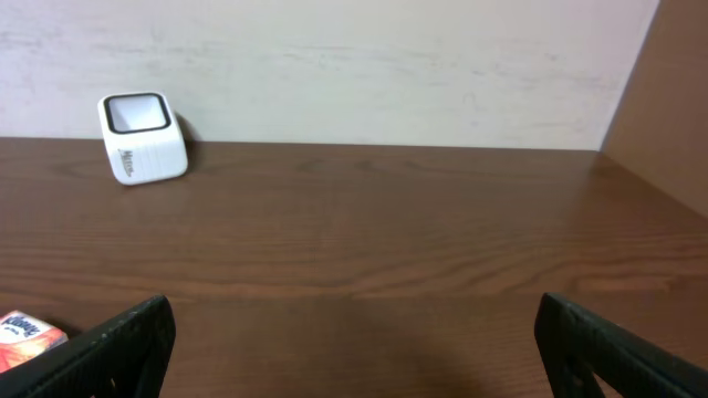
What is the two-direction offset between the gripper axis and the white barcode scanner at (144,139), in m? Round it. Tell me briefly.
Move 0.26 meters left and 0.05 meters down.
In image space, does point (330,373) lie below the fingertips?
Yes.
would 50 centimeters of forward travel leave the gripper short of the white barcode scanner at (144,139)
no
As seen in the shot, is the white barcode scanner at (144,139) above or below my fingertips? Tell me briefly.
In the shot, the white barcode scanner at (144,139) is above the fingertips.
